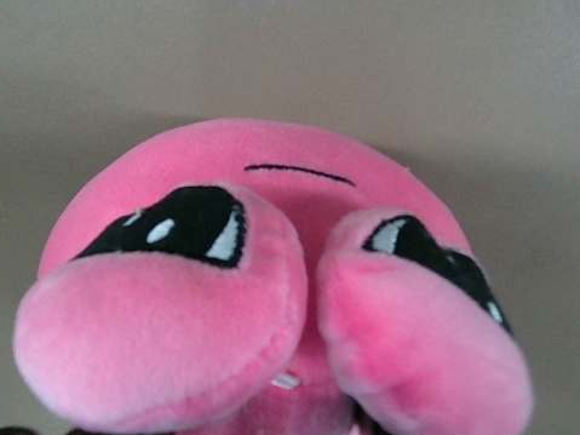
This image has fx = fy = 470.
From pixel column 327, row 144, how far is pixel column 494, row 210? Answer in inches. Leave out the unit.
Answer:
5.4
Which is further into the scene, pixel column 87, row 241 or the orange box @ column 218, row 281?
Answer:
Not in the image
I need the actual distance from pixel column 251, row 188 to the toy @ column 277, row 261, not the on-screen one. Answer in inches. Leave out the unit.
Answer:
2.0
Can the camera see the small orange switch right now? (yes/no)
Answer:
No
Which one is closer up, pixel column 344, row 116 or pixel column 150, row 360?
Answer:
pixel column 150, row 360
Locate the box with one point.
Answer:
No box visible
